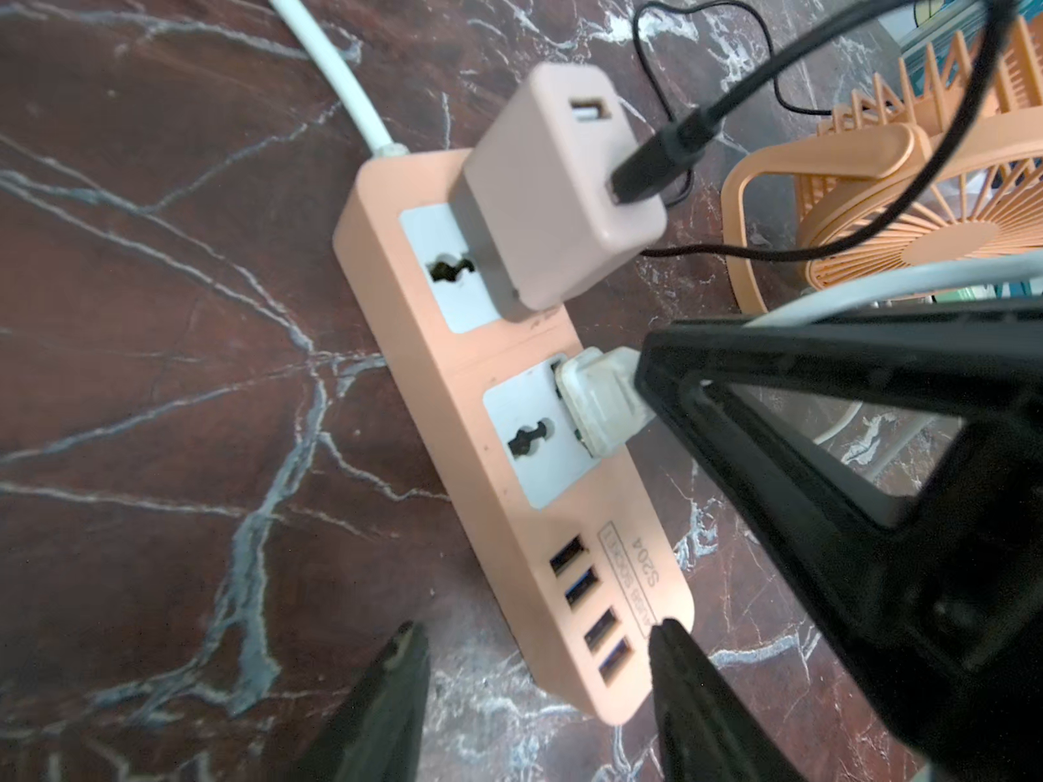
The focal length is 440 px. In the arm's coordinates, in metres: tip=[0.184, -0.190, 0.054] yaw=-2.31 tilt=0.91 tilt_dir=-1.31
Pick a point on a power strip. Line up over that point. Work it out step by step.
Power strip: at (558, 517)
Where the gripper would land: (449, 603)
Gap right in the picture ≈ 0.018 m
Gap up in the picture ≈ 0.023 m
Picture right, in the arm's axes = (cos(yaw), sin(yaw)) = (cos(-2.31), sin(-2.31)) = (-0.674, -0.739)
Picture up, in the arm's axes = (-sin(yaw), cos(yaw)) = (0.739, -0.674)
Move = gap right × picture right + gap up × picture up = 0.018 × (-0.674, -0.739) + 0.023 × (0.739, -0.674) = (0.005, -0.029) m
Target = tip + move = (0.184, -0.190) + (0.005, -0.029) = (0.189, -0.219) m
Distance to move = √(0.005² + (-0.029)²) = 0.029 m
Lined up to begin with (within 0.02 m)? 0.029 ≥ 0.02, so no
